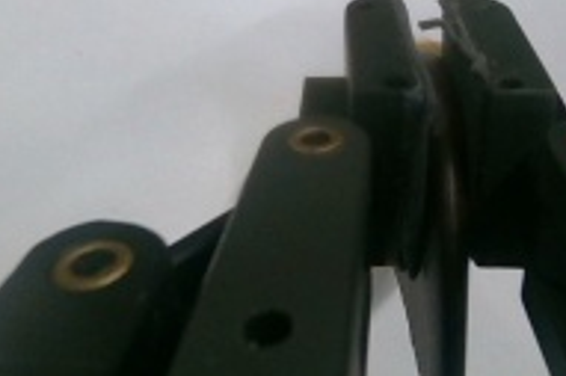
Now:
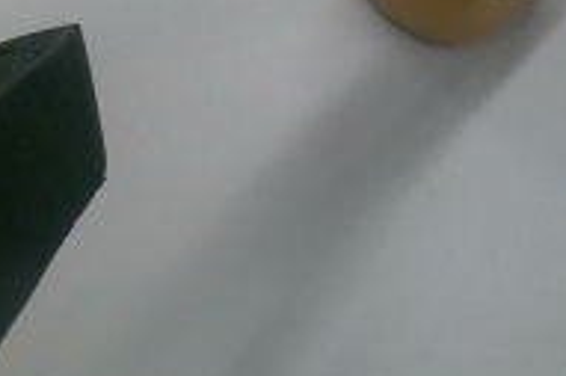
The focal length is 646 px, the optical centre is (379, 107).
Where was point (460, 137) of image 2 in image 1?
out of view
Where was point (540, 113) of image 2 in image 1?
[387, 362]
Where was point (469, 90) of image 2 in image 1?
hidden
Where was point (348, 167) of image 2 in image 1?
out of view
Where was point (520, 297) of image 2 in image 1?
out of view
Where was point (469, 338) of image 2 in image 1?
out of view
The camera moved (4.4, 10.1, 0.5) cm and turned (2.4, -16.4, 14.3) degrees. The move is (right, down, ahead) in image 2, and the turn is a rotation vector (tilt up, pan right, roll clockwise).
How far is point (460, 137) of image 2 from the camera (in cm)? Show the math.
In image 1: out of view, so can't triangulate
Depth by eye ≈ 23.1 cm
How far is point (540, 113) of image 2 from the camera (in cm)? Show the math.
In image 1: (387, 362)
Lens distortion: small
Without the rotation = (387, 362) rotated by (-2.4, 16.4, -14.3) degrees = (651, 376)
Parallax in y = 376 − 113 = 263 px
Pixels from centre = 376 − 107 = 269 px
Depth = (focal length × move down − pixels from centre × move ahead) / parallax = (646 × 10.1 − 269 × 0.5) / 263 = (6524.6 − 134.5) / 263 = 6390.1 / 263 = 24.3 cm
